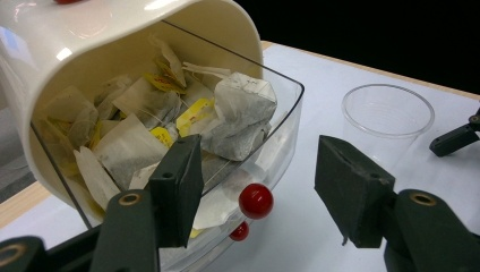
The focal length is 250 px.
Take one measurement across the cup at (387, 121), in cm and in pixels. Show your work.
Real span ≈ 6.8 cm
Edge pixels: (349, 92), (414, 141)
Apparent span = √((414 - 349)² + (141 - 92)²) = 81 px
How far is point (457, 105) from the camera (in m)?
0.33
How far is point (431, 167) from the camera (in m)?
0.27
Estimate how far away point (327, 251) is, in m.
0.22
